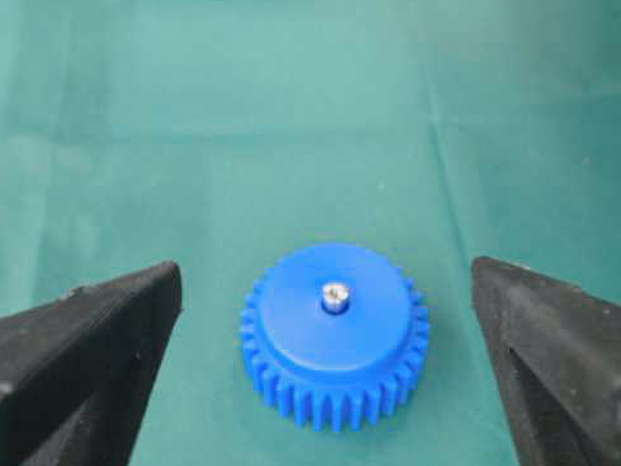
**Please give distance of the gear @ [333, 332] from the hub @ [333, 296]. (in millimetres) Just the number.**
16

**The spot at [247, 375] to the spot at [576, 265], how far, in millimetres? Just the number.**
182

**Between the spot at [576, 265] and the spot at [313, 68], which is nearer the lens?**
spot at [576, 265]

